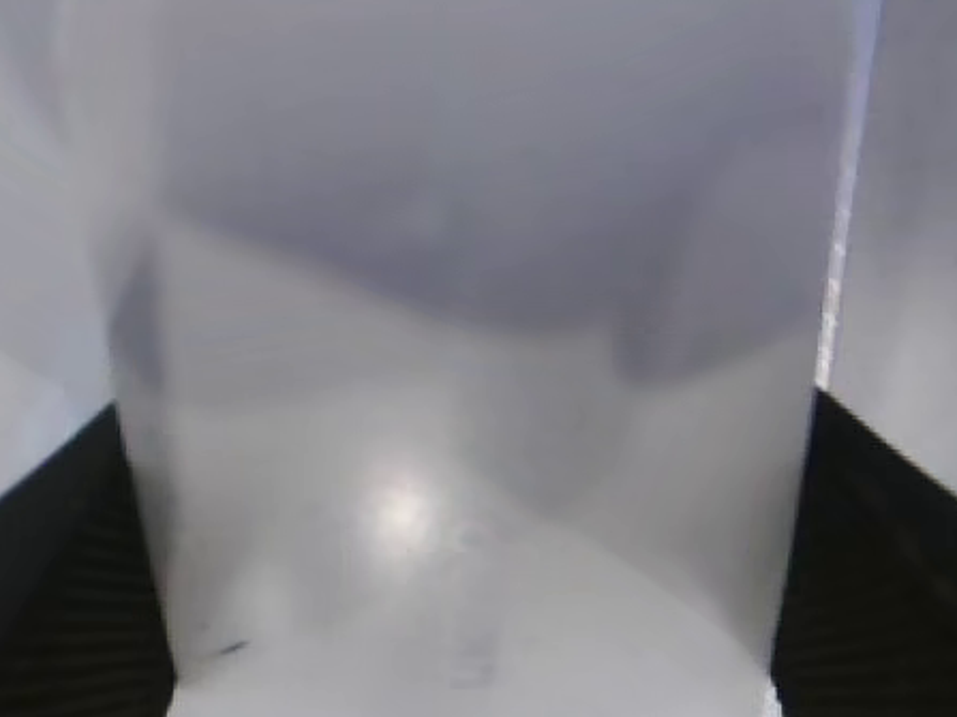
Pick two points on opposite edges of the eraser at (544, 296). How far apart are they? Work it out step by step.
True span ≈ 6.1 cm
Endpoints: (105, 296), (821, 296)
Apparent span = 821 − 105 = 716 px
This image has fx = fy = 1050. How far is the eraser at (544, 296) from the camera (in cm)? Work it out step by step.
Depth = focal length × true span ÷ apparent span = 1050 × 6.1 ÷ 716 = 8.9 cm
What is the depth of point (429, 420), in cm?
9.4
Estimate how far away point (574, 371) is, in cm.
9.2
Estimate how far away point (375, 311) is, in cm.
9.0
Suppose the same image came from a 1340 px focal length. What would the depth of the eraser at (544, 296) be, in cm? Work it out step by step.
Depth = focal length × true span ÷ apparent span = 1340 × 6.1 ÷ 716 = 11.4 cm
